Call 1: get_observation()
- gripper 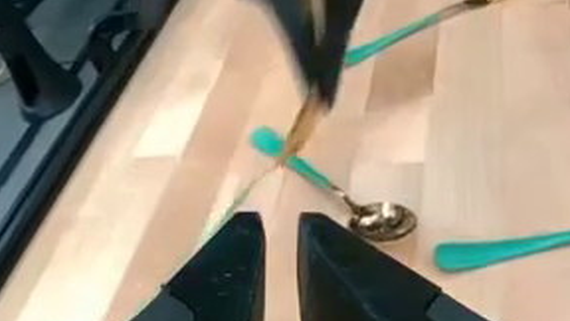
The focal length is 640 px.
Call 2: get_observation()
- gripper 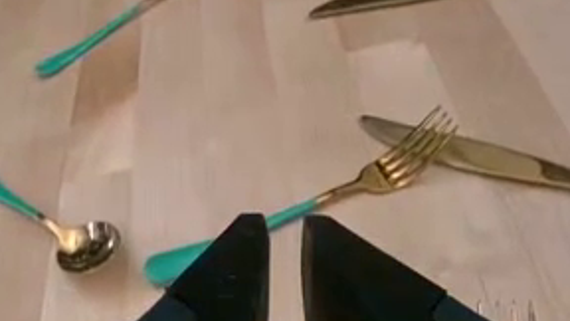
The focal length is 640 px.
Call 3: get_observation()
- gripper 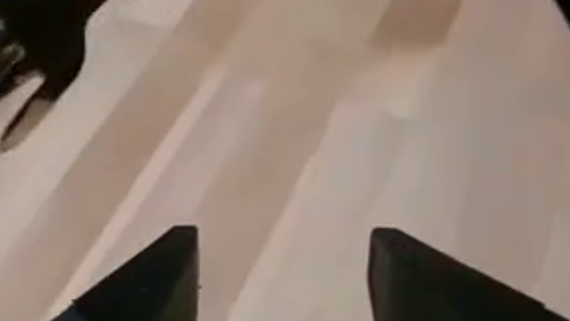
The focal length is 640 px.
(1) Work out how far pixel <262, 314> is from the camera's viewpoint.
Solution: approximately 0.351 meters
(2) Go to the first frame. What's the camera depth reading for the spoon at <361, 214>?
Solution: approximately 0.404 meters
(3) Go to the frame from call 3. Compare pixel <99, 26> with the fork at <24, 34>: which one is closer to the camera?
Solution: the fork at <24, 34>
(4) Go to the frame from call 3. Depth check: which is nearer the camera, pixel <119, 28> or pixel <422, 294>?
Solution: pixel <422, 294>
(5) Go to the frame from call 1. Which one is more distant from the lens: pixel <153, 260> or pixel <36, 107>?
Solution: pixel <36, 107>
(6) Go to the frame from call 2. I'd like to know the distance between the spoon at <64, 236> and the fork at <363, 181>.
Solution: approximately 0.167 meters
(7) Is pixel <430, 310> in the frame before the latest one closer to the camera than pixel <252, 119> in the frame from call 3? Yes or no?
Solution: yes
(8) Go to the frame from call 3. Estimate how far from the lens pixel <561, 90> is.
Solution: approximately 0.429 meters
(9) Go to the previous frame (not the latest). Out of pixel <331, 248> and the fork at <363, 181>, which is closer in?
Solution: pixel <331, 248>
